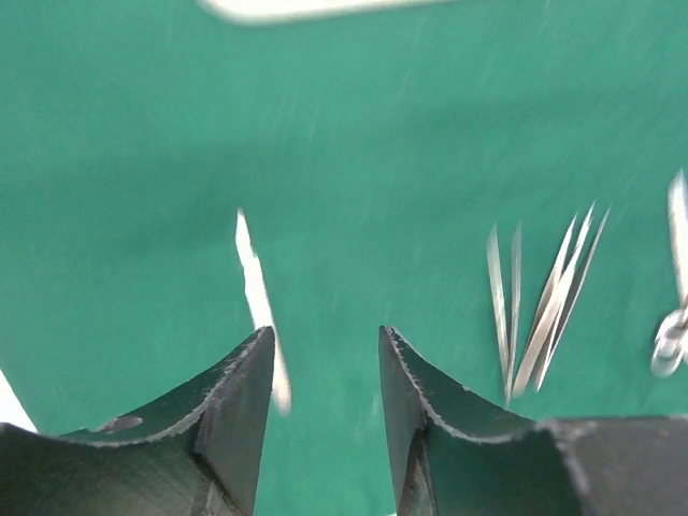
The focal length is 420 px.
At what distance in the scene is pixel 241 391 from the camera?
0.096m

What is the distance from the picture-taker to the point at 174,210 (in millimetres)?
239

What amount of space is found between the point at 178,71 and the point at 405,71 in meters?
0.122

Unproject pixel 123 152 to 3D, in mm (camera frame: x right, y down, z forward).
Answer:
(-124, -60, 227)

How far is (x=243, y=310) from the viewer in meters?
0.263

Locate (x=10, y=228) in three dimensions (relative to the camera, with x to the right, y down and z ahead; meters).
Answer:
(-0.191, -0.018, 0.232)

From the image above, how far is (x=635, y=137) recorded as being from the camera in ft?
0.862

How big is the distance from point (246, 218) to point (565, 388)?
10.44 inches

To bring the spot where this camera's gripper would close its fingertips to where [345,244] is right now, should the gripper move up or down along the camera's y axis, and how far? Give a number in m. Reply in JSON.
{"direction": "up", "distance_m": 0.035}

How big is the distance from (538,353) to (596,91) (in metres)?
0.177

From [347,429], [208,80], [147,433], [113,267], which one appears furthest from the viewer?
[347,429]

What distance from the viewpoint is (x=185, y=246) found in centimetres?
24.6

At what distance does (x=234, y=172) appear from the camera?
23.7 cm

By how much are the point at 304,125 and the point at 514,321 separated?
0.630ft

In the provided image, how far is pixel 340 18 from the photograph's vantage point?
220 mm

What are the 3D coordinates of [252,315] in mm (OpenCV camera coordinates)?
(-63, 34, 265)

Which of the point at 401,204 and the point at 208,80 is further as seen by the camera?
the point at 401,204

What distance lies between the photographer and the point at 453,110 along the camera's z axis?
242 millimetres

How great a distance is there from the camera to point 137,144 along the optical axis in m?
0.226

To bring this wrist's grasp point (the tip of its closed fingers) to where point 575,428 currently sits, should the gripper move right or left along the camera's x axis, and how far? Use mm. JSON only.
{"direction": "right", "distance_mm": 26}

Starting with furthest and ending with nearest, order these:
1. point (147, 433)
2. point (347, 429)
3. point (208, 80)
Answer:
point (347, 429) > point (208, 80) > point (147, 433)

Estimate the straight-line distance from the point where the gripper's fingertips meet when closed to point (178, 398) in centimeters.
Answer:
6.9

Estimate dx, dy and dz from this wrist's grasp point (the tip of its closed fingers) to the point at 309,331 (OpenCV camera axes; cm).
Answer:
(-1.9, 2.1, 12.6)

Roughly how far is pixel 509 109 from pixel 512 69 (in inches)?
0.86

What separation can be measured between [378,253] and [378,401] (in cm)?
11.0

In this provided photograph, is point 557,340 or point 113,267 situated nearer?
point 113,267

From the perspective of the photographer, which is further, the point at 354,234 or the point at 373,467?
the point at 373,467
